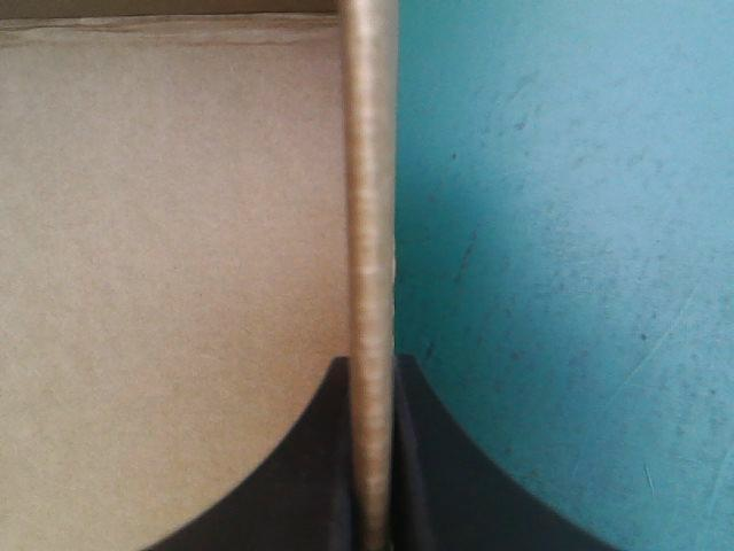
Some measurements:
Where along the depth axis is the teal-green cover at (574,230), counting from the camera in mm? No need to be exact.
253
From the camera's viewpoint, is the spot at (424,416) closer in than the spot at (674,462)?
yep
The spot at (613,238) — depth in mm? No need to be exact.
247
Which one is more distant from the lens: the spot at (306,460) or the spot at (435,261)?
spot at (435,261)
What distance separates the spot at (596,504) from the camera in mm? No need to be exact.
237
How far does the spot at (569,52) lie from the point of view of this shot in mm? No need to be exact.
263
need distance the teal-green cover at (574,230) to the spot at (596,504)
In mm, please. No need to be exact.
115
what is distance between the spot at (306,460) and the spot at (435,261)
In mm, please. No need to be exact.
198
